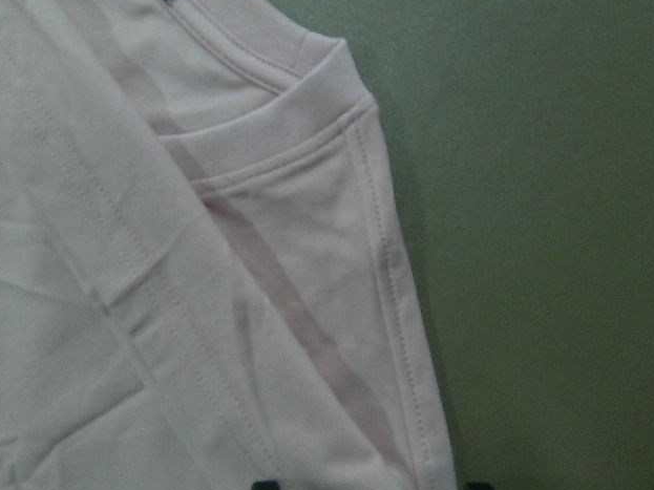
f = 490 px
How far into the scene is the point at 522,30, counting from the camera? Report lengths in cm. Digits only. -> 15.4
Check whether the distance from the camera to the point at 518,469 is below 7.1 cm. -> no
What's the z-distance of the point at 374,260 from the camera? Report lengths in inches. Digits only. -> 6.1
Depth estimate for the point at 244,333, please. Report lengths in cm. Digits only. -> 15.5
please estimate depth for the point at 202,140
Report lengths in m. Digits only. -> 0.161
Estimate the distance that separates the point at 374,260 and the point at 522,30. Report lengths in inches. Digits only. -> 3.4
